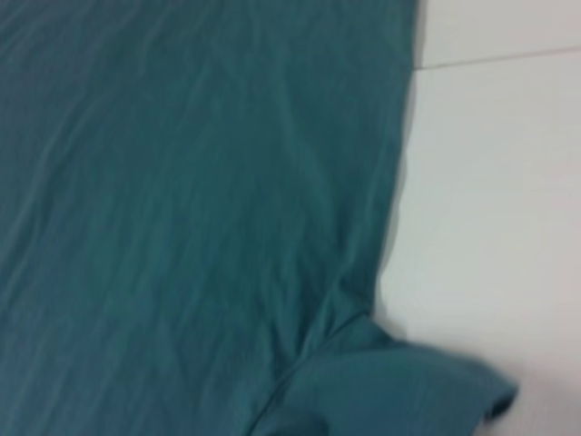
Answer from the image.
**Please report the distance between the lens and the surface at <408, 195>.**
~0.296 meters.

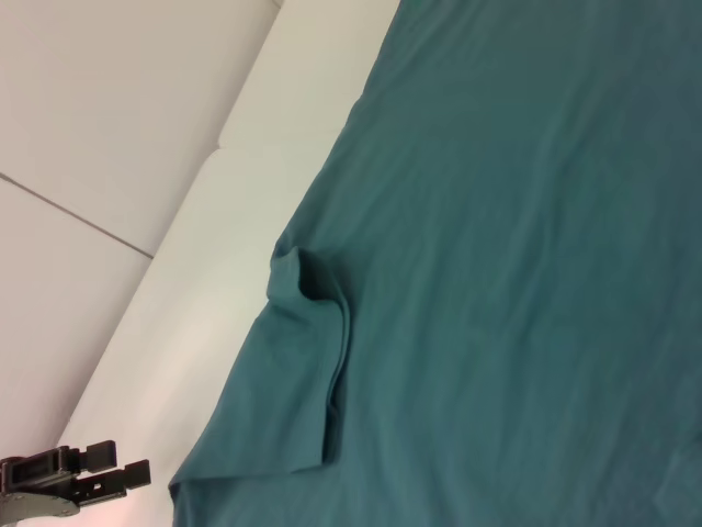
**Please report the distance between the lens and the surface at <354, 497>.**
~0.414 meters.

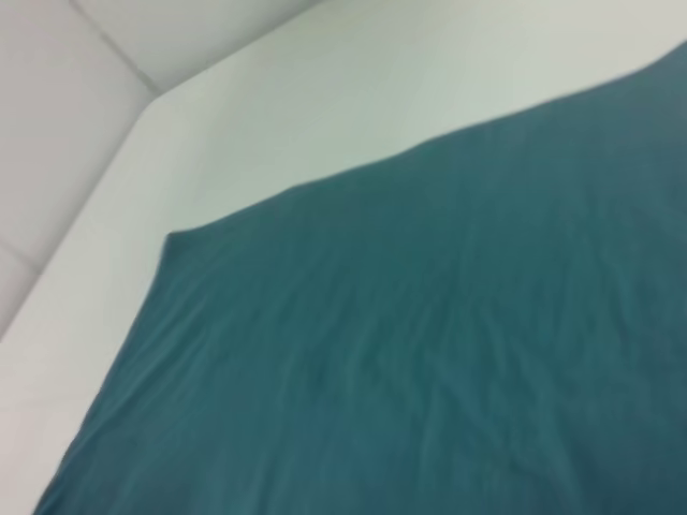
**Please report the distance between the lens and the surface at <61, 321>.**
~0.764 meters.

